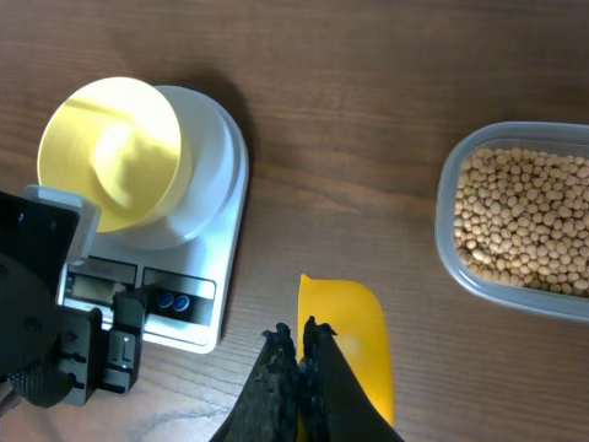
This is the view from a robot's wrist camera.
Does point (495, 231) fall at a range of less than 20 inches from the camera?
yes

Does point (253, 302) fall at a range of less than 5.7 inches from the camera?
no

Does point (443, 108) fall at a range of less than 25 inches from the camera?
yes

Does point (225, 350) fall at a range of less than 24 inches from the camera?
yes

Does point (420, 257) fall at a range of less than 6 inches from the camera?
no

